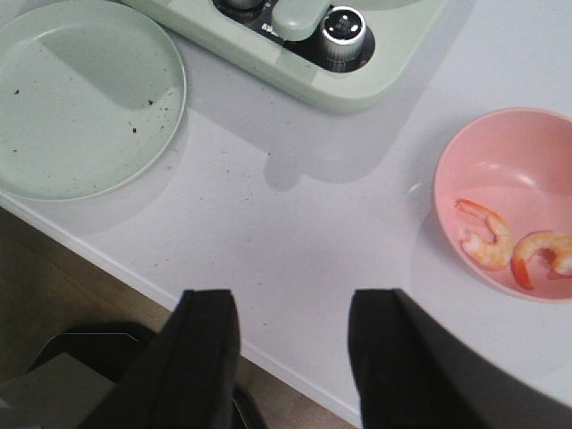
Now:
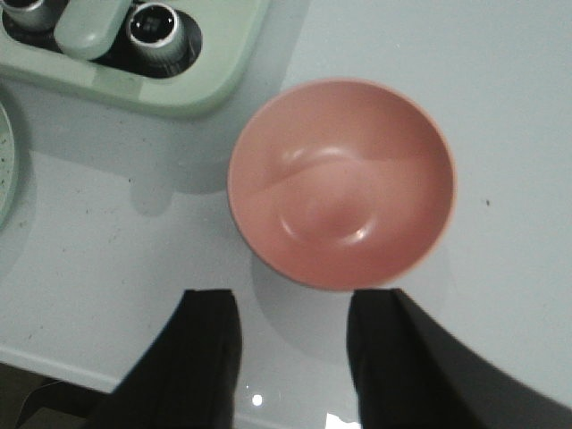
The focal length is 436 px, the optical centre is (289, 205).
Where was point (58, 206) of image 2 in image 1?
[203, 160]
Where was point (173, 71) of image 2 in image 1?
[344, 68]
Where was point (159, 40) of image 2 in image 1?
[344, 39]
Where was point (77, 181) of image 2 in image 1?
[223, 144]
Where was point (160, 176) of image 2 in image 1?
[295, 157]
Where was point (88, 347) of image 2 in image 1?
[203, 287]
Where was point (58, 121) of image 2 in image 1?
[218, 89]
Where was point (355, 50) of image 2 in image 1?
[492, 90]
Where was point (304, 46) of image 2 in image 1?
[446, 75]
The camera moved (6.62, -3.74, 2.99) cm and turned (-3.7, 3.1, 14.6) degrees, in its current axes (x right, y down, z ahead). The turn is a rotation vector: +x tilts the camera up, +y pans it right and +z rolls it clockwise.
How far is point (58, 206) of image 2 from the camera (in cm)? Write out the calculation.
In image 1: (203, 160)
Lens distortion: small
With the camera's turn undone = (203, 160) rotated by (3.7, -3.1, -14.6) degrees = (165, 158)
Shift in x = 165 − 58 = 107 px
Pixels from centre = 165 − 289 = -124 px
Depth = (focal length × move right − pixels from centre × move ahead) / shift = (436 × 6.62 − (-124) × 2.99) / 107 = (2886.32 − (-370.76)) / 107 = 3257.08 / 107 = 30.4 cm
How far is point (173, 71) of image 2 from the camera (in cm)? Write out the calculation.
In image 1: (344, 68)
Lens distortion: small
With the camera's turn undone = (344, 68) rotated by (3.7, -3.1, -14.6) degrees = (281, 30)
Shift in x = 281 − 173 = 108 px
Pixels from centre = 281 − 289 = -8 px
Depth = (focal length × move right − pixels from centre × move ahead) / shift = (436 × 6.62 − (-8) × 2.99) / 108 = (2886.32 − (-23.92)) / 108 = 2910.24 / 108 = 26.9 cm
